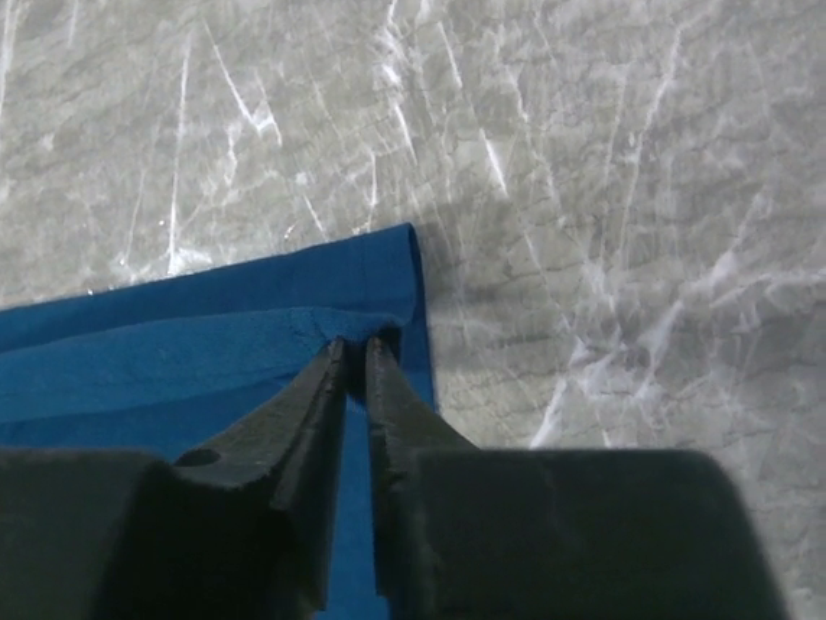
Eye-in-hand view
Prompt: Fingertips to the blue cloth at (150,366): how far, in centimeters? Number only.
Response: 13.6

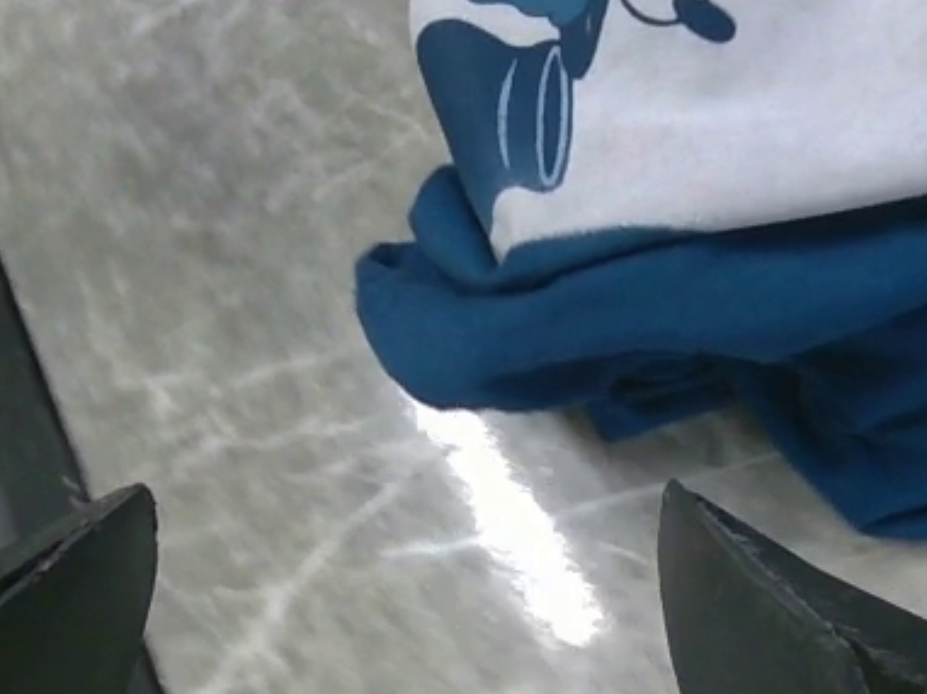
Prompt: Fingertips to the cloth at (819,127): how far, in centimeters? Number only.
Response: 12.9

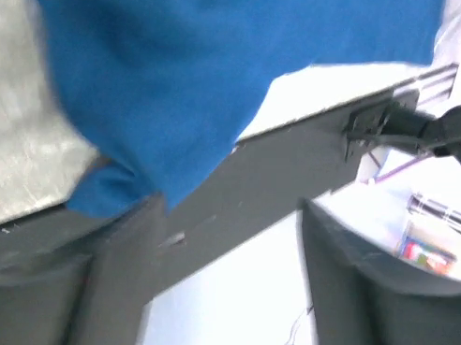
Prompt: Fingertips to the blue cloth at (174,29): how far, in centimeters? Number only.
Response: 13.2

